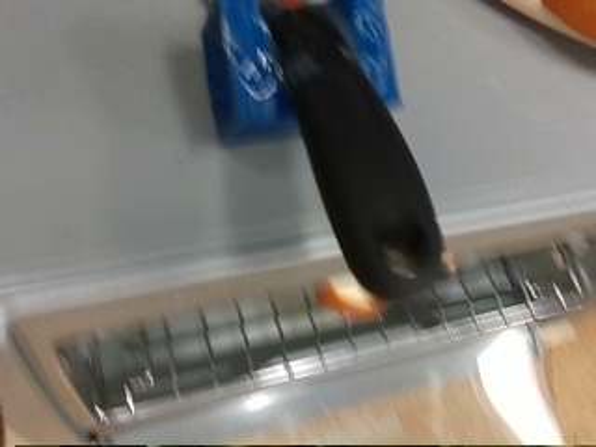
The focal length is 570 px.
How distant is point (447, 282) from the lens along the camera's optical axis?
1.143 ft

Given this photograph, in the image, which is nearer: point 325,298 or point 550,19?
point 550,19

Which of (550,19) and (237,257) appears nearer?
(237,257)

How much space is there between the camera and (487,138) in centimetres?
21.6

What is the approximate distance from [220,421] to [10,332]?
18.3 cm

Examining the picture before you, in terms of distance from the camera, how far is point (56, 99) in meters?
0.19

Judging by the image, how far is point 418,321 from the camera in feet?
1.12

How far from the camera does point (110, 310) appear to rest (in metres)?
0.18

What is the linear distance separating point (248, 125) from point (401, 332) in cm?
21.1

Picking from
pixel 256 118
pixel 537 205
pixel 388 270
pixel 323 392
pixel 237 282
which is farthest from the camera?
pixel 323 392

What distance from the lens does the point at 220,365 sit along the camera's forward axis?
0.32 metres

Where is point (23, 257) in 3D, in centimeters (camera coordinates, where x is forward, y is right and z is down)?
(16.7, -8.3, 1.0)

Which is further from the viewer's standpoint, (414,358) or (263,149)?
(414,358)

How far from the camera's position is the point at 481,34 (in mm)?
234

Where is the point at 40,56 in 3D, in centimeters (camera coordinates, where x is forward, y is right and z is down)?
(19.2, -8.9, -5.5)

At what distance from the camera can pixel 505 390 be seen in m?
0.41

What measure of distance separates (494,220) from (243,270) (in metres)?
0.09

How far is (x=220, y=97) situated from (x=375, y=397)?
0.24 metres

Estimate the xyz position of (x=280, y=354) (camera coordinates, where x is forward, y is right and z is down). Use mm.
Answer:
(331, -16, 77)

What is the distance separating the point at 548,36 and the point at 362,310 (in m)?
0.15

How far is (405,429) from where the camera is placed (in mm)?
376

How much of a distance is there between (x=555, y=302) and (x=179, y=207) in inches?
10.30

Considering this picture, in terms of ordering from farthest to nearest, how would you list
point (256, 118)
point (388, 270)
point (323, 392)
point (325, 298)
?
1. point (323, 392)
2. point (325, 298)
3. point (256, 118)
4. point (388, 270)
